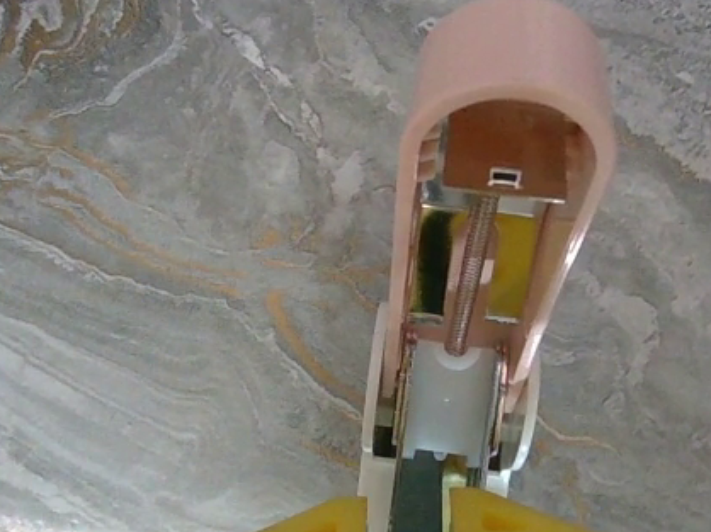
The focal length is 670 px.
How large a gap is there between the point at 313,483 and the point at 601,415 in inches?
2.26

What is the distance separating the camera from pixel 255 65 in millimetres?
132

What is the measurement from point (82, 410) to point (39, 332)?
1.8cm

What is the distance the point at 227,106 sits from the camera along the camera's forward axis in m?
0.132

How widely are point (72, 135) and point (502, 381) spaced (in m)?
0.096

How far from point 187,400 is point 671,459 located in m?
0.095

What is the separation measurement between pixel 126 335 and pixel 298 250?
0.124ft

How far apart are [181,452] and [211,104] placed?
69 mm

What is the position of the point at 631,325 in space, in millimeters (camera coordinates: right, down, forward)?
(53, 12, 125)

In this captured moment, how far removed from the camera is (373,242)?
12.9cm

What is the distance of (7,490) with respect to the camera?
0.444ft

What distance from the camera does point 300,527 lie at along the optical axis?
0.081 meters

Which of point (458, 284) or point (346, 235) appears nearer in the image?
point (458, 284)

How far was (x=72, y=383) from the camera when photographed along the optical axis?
134mm

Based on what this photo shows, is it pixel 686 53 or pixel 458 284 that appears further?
pixel 686 53

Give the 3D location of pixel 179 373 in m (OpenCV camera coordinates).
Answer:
(-0.034, 0.021, 0.133)

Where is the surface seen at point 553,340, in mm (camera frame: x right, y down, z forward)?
(38, 14, 126)

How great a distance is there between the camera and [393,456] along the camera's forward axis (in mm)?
108

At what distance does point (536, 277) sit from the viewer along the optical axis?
85 millimetres

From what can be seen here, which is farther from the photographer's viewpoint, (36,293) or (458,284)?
(36,293)

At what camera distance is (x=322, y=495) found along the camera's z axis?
5.11 inches
